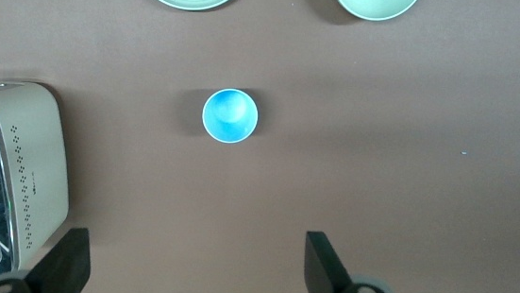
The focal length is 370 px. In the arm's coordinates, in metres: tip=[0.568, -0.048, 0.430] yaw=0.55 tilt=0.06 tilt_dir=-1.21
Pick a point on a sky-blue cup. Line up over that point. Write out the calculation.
Sky-blue cup: pixel (229, 115)
Going straight down, the gripper lands at: (217, 112)
Gap right in the picture ≈ 0.019 m
Gap up in the picture ≈ -0.006 m
Picture right, in the arm's axes = (cos(yaw), sin(yaw)) = (cos(0.55), sin(0.55)) = (0.853, 0.523)
Picture up, in the arm's axes = (-sin(yaw), cos(yaw)) = (-0.523, 0.853)
Move = gap right × picture right + gap up × picture up = 0.019 × (0.853, 0.523) + (-0.006) × (-0.523, 0.853) = (0.019, 0.005) m
Target = tip + move = (0.568, -0.048) + (0.019, 0.005) = (0.587, -0.043) m
Length of the move = √(0.019² + 0.005²) = 0.01965 m
Lined up already (within 0.02 m)? 0.01965 < 0.02, so yes
